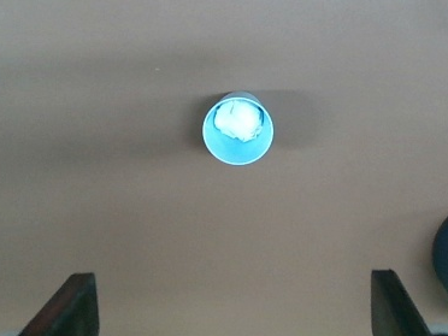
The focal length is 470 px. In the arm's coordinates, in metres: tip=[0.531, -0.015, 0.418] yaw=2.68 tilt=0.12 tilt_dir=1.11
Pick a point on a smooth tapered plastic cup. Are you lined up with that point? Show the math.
Smooth tapered plastic cup: pixel (233, 151)
Going straight down, the gripper lands at: (254, 76)
Error right in the picture ≈ -0.026 m
Error up in the picture ≈ -0.082 m
Picture right, in the arm's axes = (cos(yaw), sin(yaw)) = (cos(2.68), sin(2.68)) = (-0.895, 0.445)
Picture up, in the arm's axes = (-sin(yaw), cos(yaw)) = (-0.445, -0.895)
Move = error right * picture right + error up * picture up = -0.026 * (-0.895, 0.445) + (-0.082) * (-0.445, -0.895) = (0.060, 0.062) m
New position = tip + move = (0.531, -0.015) + (0.060, 0.062) = (0.591, 0.047) m
Length of the move = sqrt(0.060^2 + 0.062^2) = 0.086 m
Lined up (within 0.02 m)? 0.086 >= 0.02, so no
